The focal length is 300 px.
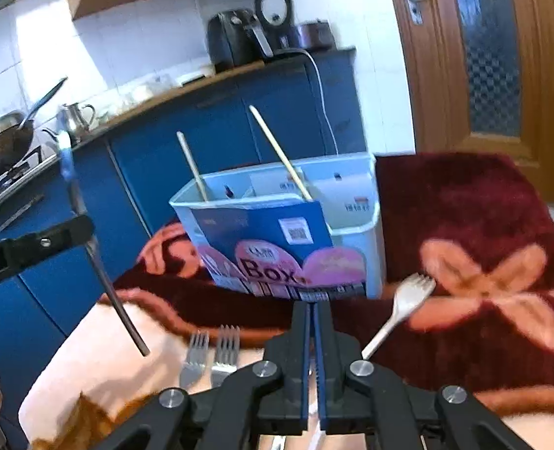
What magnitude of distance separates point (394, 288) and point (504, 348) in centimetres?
12.8

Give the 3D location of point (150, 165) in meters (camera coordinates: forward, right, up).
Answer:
(0.767, -0.350, 0.162)

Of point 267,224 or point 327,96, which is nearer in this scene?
point 267,224

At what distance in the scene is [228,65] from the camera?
3.688 ft

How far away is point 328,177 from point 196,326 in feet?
0.632

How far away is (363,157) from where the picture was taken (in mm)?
241

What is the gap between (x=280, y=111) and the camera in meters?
1.086

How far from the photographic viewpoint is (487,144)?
1.120 metres

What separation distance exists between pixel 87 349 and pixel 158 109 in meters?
0.654

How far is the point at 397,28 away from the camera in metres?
1.111

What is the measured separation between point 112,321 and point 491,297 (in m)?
0.414

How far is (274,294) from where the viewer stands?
11.31 inches

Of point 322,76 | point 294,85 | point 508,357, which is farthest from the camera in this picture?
point 322,76

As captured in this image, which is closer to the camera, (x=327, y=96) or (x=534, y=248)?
(x=534, y=248)

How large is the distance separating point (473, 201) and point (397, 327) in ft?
0.694

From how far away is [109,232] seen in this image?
71.2 cm

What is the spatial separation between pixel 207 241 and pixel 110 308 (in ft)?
0.650

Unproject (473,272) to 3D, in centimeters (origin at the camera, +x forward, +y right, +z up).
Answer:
(24.6, 19.1, -4.6)

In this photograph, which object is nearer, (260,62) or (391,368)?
(391,368)

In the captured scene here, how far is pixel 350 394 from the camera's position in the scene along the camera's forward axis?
0.229 ft

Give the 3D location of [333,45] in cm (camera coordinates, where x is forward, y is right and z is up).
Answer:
(131.4, 26.2, 91.6)

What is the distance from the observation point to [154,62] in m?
1.139

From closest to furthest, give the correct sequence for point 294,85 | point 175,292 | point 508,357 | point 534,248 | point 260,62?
point 508,357, point 534,248, point 175,292, point 260,62, point 294,85
